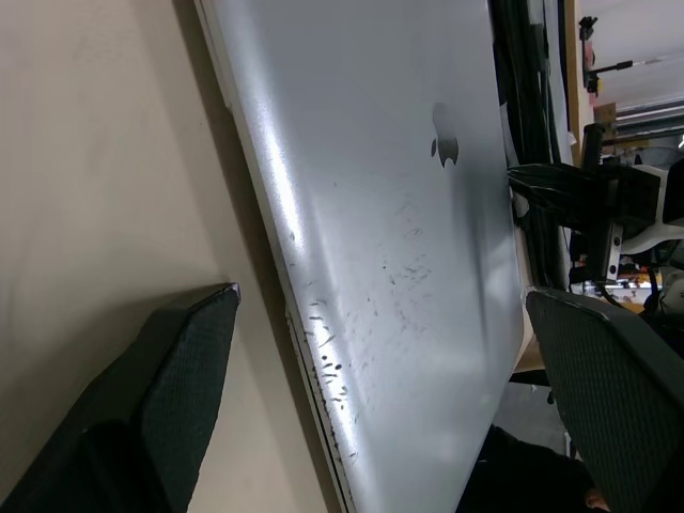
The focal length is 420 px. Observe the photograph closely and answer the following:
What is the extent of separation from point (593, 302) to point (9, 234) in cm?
10.7

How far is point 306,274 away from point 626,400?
0.225 feet

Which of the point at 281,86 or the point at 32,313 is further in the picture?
the point at 281,86

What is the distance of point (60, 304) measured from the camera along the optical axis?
73mm

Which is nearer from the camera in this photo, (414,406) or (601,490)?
(601,490)

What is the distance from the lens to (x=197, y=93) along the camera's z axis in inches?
3.70

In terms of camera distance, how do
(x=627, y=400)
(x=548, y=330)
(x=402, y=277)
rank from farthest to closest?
(x=402, y=277)
(x=548, y=330)
(x=627, y=400)

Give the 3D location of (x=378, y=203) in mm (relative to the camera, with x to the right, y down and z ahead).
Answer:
(11, -16, 127)

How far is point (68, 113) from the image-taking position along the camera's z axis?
0.077 m

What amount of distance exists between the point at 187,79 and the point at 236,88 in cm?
1.1

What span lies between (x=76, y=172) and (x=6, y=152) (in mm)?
11

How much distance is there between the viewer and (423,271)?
0.499 ft

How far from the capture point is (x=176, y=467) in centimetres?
6.6

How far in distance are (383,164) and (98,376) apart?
0.312ft

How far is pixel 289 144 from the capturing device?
100 mm

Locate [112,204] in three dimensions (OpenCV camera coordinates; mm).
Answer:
(-45, -10, 82)

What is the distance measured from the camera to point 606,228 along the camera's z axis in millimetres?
277

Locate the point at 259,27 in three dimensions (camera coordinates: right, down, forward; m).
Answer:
(-0.019, -0.052, 0.095)

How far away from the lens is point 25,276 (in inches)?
2.76

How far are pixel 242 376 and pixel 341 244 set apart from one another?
0.136 ft

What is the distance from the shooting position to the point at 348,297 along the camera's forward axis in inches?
4.50

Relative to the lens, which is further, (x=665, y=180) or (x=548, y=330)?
(x=665, y=180)

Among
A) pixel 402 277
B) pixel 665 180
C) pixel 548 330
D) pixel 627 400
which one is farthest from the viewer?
pixel 665 180
